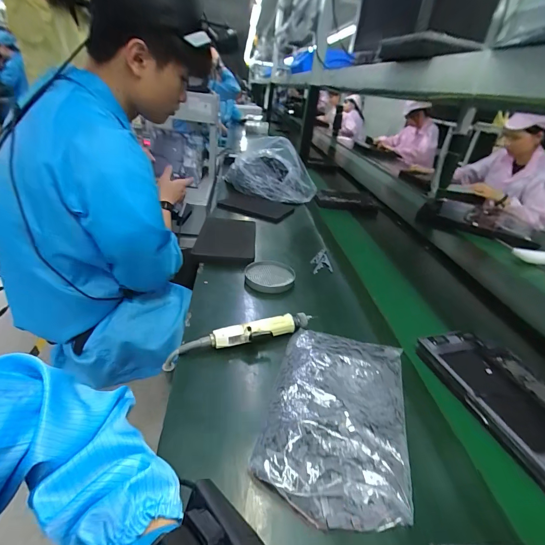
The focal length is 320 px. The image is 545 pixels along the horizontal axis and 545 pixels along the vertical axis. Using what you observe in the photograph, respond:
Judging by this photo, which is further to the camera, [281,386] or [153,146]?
[153,146]

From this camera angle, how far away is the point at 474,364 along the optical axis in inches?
21.82

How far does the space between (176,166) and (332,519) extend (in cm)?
104.5

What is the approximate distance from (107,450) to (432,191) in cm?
180.3

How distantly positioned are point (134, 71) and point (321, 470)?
2.377 feet

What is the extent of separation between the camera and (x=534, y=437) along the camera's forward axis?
1.460 ft

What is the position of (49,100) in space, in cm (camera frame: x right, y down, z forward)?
(-39.4, -30.5, 56.8)

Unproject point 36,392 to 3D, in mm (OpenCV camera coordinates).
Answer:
(-199, 101, 273)

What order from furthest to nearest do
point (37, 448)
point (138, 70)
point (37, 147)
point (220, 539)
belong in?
point (138, 70), point (37, 147), point (37, 448), point (220, 539)

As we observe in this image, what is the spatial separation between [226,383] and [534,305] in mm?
1124

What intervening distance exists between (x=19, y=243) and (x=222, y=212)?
0.626 metres

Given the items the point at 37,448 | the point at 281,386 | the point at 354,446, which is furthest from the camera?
the point at 281,386

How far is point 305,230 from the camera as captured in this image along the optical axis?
110.3cm

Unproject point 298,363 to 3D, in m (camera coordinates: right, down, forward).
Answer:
(0.040, 0.141, 0.502)

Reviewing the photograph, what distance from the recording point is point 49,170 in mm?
540

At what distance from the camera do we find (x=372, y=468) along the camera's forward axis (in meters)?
0.379

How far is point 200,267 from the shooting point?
2.523ft

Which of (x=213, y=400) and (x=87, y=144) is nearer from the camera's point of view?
(x=213, y=400)

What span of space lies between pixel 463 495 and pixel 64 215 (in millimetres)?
735

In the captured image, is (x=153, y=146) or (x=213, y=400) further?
(x=153, y=146)

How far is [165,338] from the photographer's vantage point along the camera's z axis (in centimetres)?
74.0

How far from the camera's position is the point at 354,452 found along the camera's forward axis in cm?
38.9

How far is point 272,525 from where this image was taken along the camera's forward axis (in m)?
0.336
